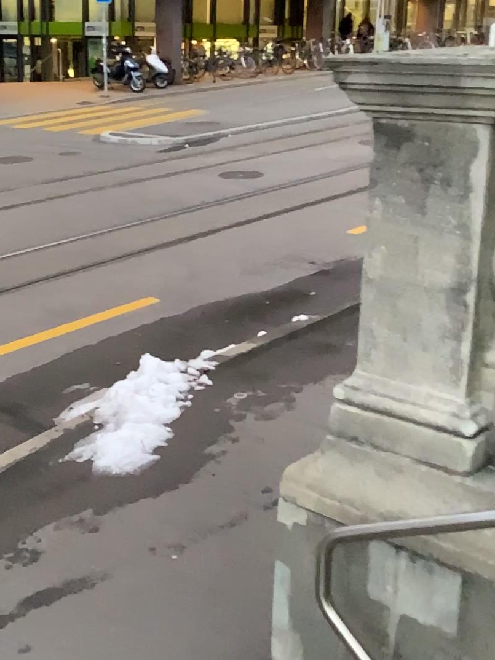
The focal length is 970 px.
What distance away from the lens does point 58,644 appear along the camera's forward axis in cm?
364

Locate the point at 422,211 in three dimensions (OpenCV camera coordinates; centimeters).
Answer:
(45, -31, 256)

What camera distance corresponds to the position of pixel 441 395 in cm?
267

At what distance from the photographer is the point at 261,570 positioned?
4085mm

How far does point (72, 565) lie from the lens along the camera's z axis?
4148 mm

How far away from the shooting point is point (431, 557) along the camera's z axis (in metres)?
2.57

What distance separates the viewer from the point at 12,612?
3.84 metres

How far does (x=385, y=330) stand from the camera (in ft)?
8.87

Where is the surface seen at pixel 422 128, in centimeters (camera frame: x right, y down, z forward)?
(44, -51, 248)

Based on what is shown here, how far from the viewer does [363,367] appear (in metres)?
2.76

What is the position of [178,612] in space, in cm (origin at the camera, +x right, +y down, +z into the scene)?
(-27, 110, 381)

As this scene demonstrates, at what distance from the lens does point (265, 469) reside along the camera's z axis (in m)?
5.04
